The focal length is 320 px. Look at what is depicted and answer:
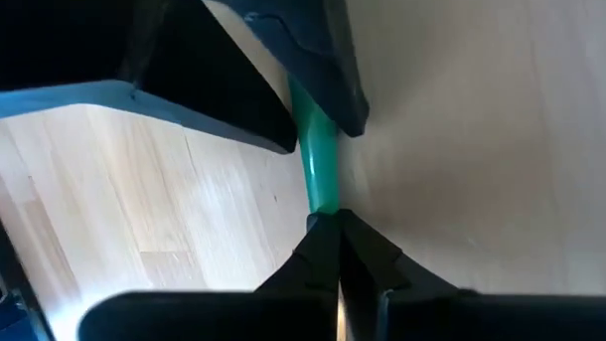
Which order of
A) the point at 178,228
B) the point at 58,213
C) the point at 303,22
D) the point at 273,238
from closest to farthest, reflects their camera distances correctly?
the point at 303,22 < the point at 273,238 < the point at 178,228 < the point at 58,213

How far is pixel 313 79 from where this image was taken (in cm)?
7.5

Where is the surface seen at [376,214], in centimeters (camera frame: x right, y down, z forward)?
(2.2, 1.3, 10.0)

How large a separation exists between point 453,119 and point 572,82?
0.024 metres

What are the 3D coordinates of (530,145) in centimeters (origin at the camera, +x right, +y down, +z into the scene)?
(5.3, -0.6, 7.5)

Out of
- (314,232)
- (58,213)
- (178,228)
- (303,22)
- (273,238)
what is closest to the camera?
(303,22)

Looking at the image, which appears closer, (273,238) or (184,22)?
(184,22)

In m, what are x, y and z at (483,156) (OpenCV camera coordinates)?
(0.045, -0.003, 0.081)

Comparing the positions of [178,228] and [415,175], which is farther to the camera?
[178,228]

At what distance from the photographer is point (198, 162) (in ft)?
0.425

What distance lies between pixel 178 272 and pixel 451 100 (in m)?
0.144

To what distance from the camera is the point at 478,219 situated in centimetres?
8.6

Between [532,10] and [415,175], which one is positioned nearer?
[532,10]

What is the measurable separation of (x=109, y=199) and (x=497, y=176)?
0.572ft

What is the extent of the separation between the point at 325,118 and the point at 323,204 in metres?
0.026

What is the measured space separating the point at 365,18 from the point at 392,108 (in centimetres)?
2.4

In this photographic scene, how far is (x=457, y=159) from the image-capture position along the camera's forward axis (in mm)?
84

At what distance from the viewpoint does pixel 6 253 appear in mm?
267

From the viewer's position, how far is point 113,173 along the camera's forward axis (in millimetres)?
161

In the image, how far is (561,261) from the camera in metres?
0.079

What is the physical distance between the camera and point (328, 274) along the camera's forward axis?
2.52 inches

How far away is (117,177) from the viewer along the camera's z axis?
6.30 inches

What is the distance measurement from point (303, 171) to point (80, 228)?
16.4 cm
